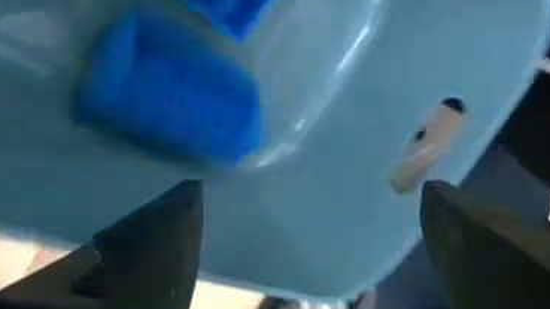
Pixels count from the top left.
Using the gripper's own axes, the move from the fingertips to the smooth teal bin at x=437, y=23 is 66 millimetres to the right, 22 millimetres up and 118 millimetres forward.
